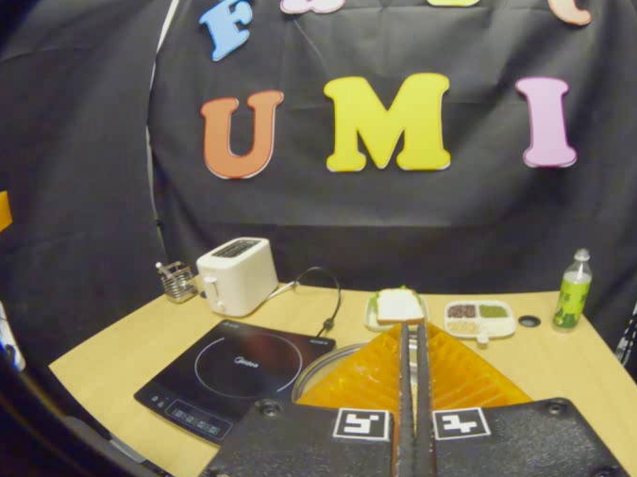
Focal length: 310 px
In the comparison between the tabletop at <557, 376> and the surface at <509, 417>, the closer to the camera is the surface at <509, 417>.
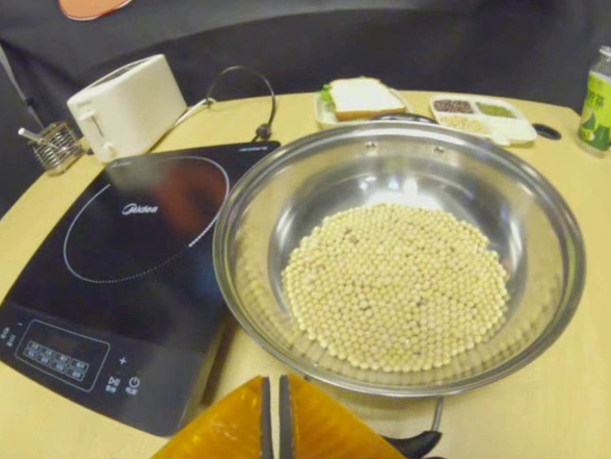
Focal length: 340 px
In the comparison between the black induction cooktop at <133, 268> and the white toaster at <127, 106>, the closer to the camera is the black induction cooktop.
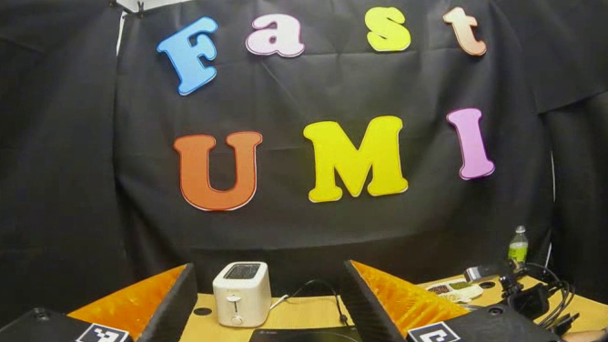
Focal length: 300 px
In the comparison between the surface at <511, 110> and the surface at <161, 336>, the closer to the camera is the surface at <161, 336>.
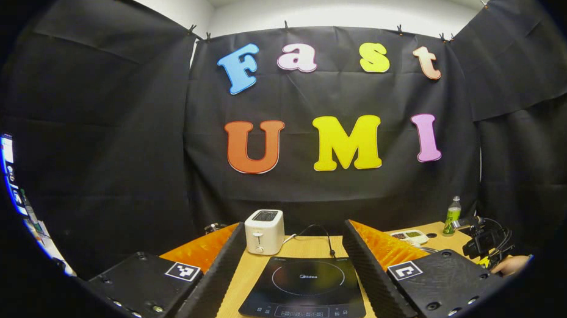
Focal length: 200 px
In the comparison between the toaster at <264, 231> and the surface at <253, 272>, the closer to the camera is the surface at <253, 272>.
